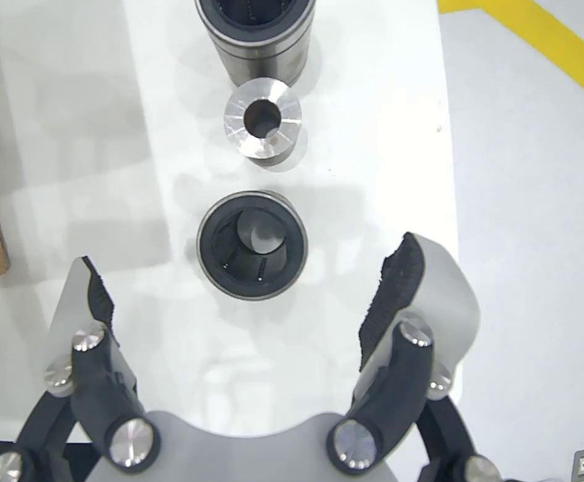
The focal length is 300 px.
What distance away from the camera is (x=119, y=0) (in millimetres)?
174

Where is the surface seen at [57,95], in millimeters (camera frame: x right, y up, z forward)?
(-166, 104, 184)

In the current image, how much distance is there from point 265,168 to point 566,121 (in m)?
0.92

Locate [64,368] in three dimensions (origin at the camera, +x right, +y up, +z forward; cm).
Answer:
(-6.2, -3.5, 7.1)

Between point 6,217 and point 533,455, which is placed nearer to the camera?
point 6,217

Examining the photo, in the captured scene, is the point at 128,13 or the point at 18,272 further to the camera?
the point at 18,272

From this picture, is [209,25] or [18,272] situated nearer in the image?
[209,25]

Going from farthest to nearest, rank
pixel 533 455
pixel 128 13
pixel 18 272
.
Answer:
pixel 533 455 → pixel 18 272 → pixel 128 13

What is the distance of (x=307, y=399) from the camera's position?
0.22m

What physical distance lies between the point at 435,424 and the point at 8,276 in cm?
29.7

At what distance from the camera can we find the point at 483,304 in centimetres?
80.4

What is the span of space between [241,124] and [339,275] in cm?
11.7

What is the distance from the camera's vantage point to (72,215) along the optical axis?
0.20 metres

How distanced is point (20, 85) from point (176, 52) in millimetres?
121

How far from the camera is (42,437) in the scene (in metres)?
0.06

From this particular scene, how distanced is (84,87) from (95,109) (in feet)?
0.06

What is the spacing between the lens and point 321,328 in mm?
212

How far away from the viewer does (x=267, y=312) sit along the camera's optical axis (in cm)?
21.1

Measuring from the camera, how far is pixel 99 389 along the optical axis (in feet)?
0.22

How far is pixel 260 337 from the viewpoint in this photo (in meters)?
0.21

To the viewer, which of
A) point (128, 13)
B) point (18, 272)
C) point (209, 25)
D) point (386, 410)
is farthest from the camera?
point (18, 272)

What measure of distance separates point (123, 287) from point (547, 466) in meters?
1.27

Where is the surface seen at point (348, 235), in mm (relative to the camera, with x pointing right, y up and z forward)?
(36, 3, 201)
